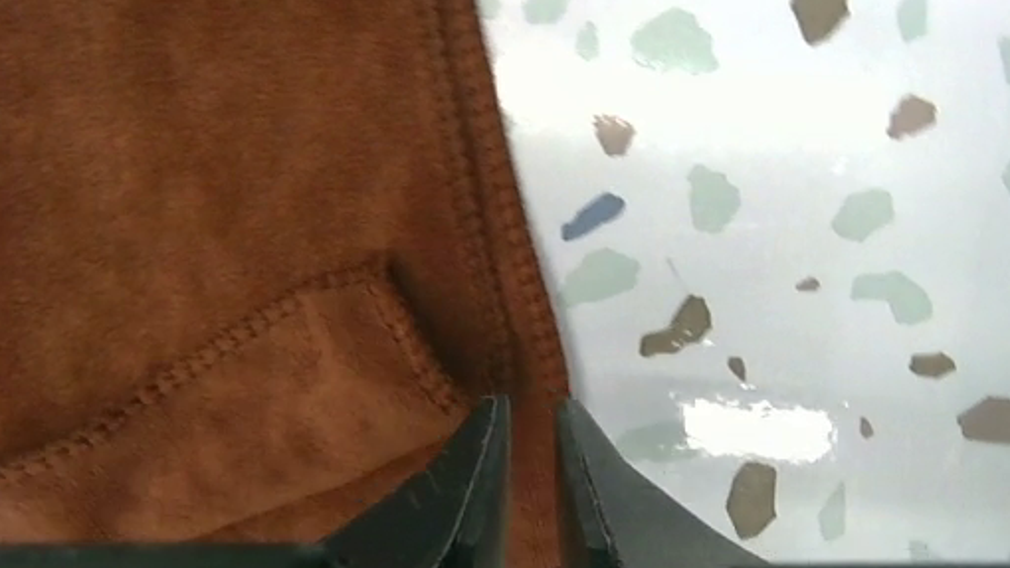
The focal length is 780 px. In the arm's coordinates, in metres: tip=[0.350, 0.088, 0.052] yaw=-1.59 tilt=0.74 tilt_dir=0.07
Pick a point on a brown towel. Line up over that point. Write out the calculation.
Brown towel: at (214, 272)
Going straight down, the gripper lands at: (544, 376)
Error right in the image ~ -0.081 m
Error up in the image ~ 0.025 m
Image right, in the arm's axes = (cos(yaw), sin(yaw)) = (cos(-1.59), sin(-1.59)) = (-0.019, -1.000)
Image up, in the arm's axes = (-sin(yaw), cos(yaw)) = (1.000, -0.019)
Move = error right * image right + error up * image up = -0.081 * (-0.019, -1.000) + 0.025 * (1.000, -0.019) = (0.027, 0.081) m
New position = tip + move = (0.350, 0.088) + (0.027, 0.081) = (0.377, 0.169) m
Length of the move = sqrt(0.027**2 + 0.081**2) = 0.085 m
Already lined up (within 0.02 m)? 0.085 >= 0.02, so no
